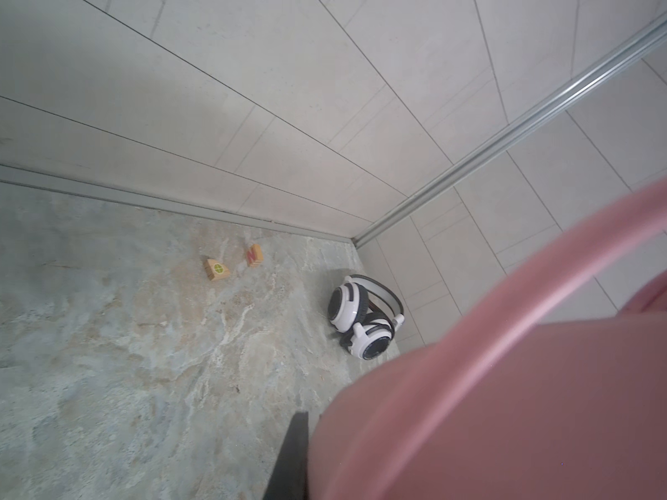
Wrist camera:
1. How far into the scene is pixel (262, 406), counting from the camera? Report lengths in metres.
0.382
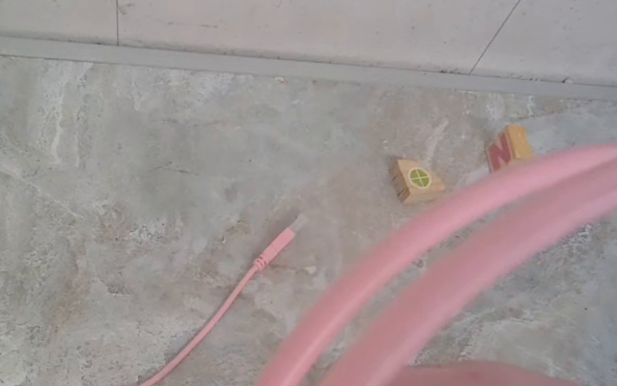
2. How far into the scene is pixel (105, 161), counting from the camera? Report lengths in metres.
0.384
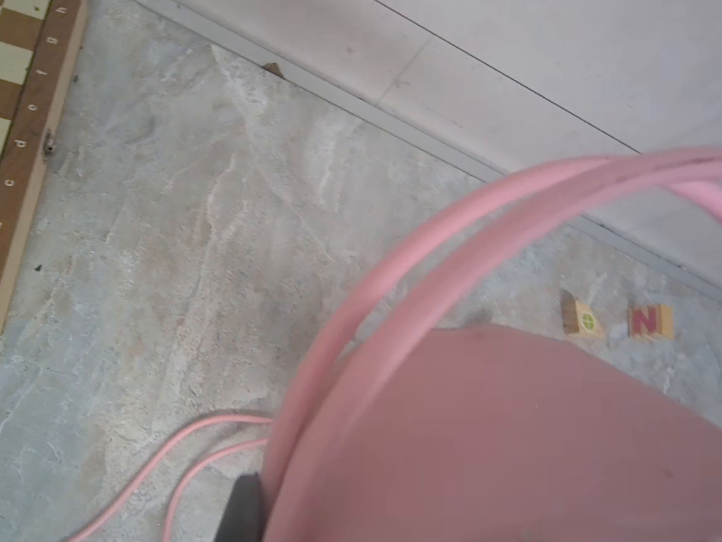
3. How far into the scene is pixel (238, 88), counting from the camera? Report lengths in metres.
0.336
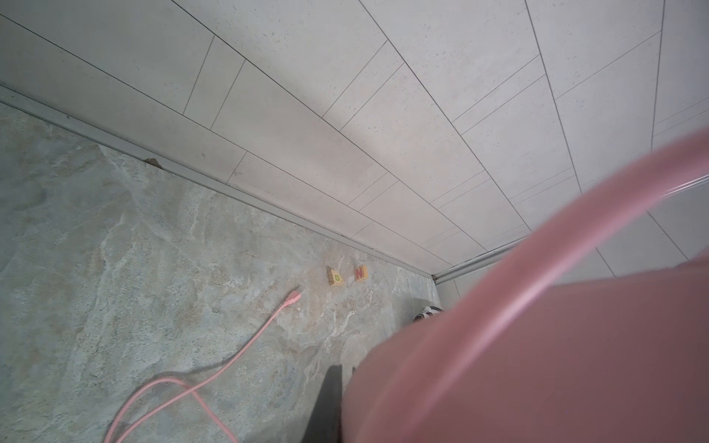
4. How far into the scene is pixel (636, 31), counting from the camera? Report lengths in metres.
0.330
